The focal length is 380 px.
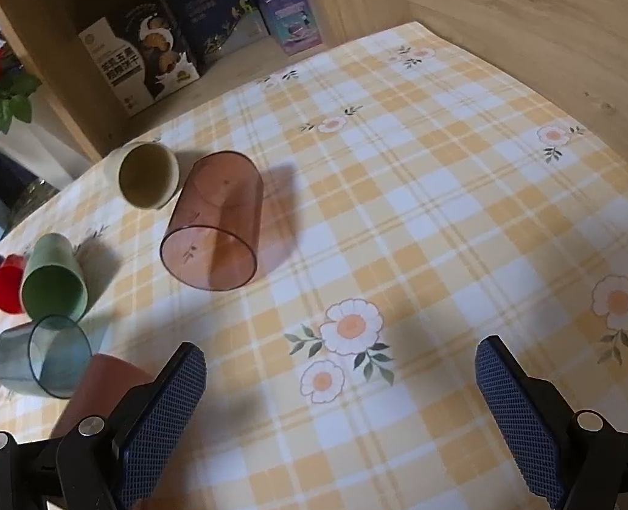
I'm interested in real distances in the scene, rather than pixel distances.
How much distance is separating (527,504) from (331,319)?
0.529ft

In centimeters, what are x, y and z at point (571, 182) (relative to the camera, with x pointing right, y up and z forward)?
(19.5, 5.5, 23.4)

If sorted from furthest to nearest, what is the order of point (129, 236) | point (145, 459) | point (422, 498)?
1. point (129, 236)
2. point (422, 498)
3. point (145, 459)

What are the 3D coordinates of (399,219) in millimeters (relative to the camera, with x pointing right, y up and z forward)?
(62, 26, 266)

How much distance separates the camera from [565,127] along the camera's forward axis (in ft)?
0.883

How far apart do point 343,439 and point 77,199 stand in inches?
20.09

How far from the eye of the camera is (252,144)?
395 mm

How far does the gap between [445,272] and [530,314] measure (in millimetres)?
61

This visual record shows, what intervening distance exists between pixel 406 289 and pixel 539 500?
0.151m

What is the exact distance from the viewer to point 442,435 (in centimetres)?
17.1

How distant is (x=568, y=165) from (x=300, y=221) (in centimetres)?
22.3

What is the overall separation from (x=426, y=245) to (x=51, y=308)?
0.358 metres

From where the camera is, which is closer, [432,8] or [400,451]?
[400,451]

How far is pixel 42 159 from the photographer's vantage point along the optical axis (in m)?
0.497

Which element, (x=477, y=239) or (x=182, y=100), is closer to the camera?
(x=477, y=239)

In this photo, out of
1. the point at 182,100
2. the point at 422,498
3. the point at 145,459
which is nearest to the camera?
the point at 145,459

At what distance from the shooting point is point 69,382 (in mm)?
249

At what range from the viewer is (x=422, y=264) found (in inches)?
9.39

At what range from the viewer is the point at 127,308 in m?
0.304

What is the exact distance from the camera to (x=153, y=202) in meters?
0.378

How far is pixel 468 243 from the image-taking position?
23.5 cm

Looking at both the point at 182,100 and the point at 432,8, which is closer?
the point at 432,8

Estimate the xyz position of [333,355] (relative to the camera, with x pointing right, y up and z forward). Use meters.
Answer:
(0.011, -0.060, 0.220)
